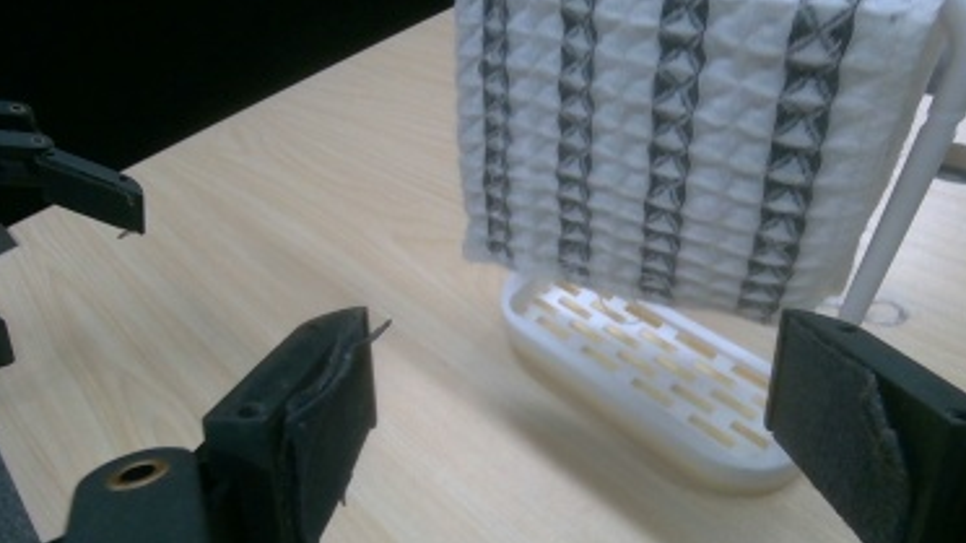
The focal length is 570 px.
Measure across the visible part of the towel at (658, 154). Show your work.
Physical span ≈ 14.2 cm
Edge pixels: (460, 154), (897, 154)
Apparent span = 897 - 460 = 437 px
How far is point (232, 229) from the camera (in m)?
0.411
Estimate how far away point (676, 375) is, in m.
0.269
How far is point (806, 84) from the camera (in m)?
0.131
